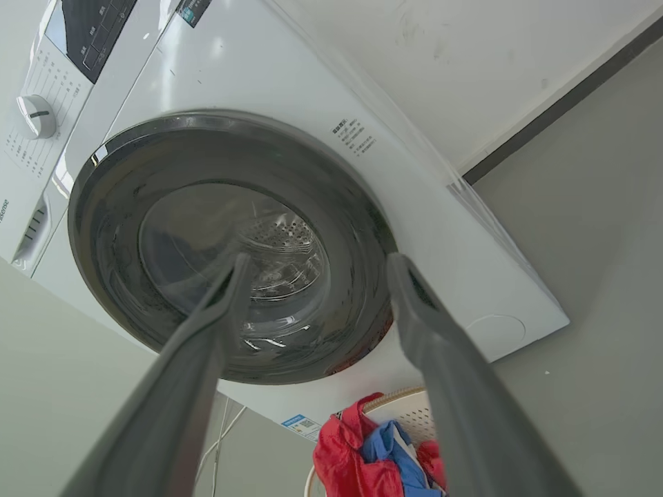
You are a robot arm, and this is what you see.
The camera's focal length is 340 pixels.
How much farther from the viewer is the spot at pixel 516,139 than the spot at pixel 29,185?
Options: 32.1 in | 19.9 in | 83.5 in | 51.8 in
19.9 in

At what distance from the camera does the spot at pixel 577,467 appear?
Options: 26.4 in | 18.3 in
18.3 in

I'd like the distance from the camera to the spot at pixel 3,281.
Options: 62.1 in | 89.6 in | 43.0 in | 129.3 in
43.0 in

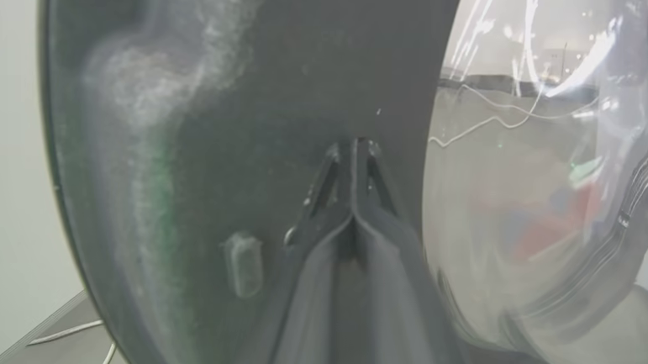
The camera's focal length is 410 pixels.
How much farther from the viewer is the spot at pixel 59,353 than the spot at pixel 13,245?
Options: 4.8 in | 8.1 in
4.8 in

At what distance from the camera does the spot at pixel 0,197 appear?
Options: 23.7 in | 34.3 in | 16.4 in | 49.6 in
23.7 in

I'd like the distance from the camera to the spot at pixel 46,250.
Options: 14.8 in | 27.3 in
27.3 in

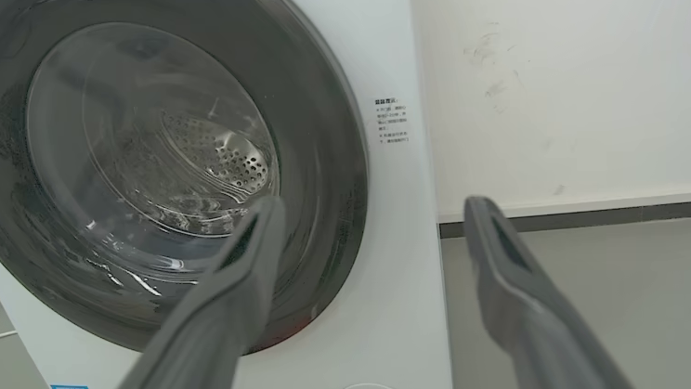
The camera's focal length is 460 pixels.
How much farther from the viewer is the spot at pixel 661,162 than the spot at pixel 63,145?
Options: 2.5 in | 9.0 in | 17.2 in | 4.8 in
17.2 in

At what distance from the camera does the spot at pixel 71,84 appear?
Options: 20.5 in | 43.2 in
20.5 in

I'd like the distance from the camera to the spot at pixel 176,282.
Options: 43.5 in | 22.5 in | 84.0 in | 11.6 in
22.5 in

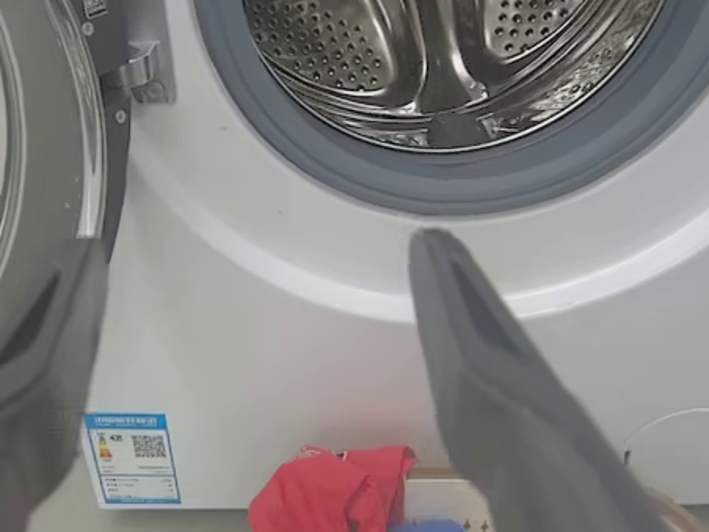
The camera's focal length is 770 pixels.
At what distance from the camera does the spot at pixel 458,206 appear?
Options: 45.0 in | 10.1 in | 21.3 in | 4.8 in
21.3 in

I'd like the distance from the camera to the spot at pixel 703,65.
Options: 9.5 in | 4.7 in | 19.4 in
19.4 in

